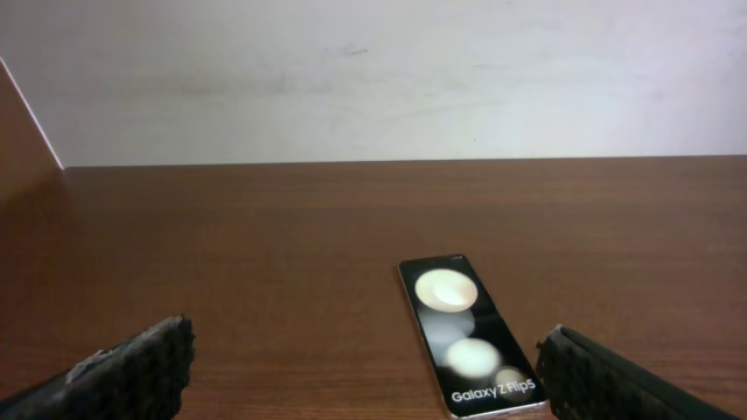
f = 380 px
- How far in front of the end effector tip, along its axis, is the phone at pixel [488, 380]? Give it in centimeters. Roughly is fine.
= 11
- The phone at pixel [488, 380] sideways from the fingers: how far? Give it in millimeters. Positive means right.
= 81
